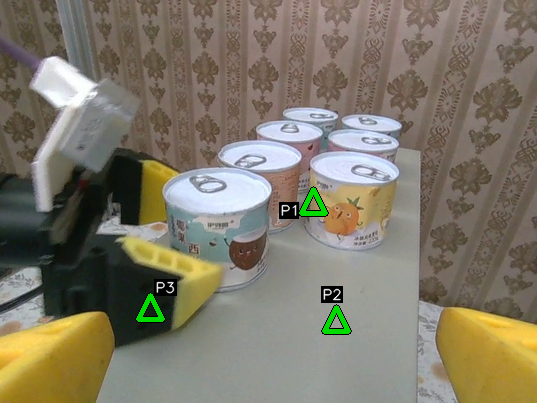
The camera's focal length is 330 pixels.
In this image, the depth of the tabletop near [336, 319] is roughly eight inches.
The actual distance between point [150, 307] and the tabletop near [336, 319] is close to four inches.
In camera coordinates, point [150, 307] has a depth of seven inches.
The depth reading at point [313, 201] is eleven inches.
